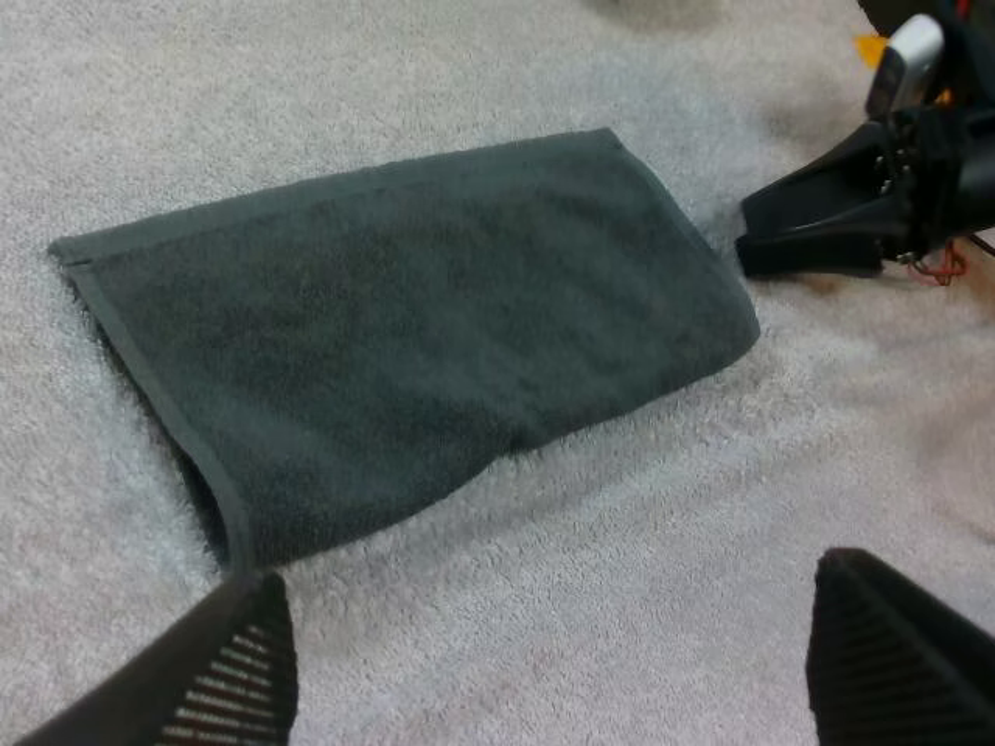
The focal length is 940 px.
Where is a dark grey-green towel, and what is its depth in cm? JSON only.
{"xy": [347, 341], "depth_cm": 39.5}
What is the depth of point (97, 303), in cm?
35.7
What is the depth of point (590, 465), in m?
0.42
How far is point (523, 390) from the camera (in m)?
0.42
